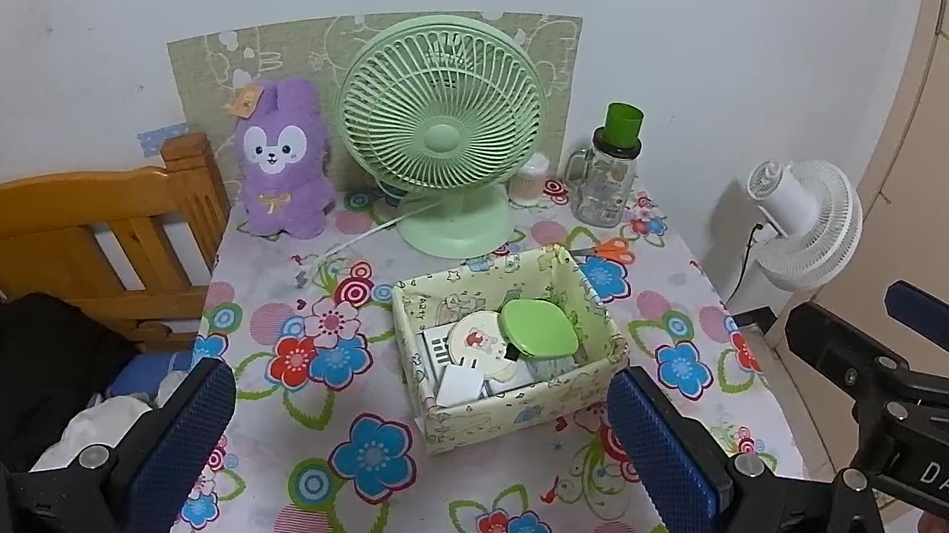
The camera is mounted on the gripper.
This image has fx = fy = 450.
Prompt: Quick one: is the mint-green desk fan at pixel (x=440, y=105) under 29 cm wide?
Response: Yes.

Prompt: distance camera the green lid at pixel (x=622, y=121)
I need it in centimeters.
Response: Approximately 54.1 cm.

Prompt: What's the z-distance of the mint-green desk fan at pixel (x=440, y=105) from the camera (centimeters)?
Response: It's about 41.3 cm away.

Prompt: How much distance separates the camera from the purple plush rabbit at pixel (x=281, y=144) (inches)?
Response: The purple plush rabbit at pixel (x=281, y=144) sits about 22.6 in away.

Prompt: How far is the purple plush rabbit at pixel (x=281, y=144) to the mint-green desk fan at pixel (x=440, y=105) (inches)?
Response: Straight line: 10.2 in.

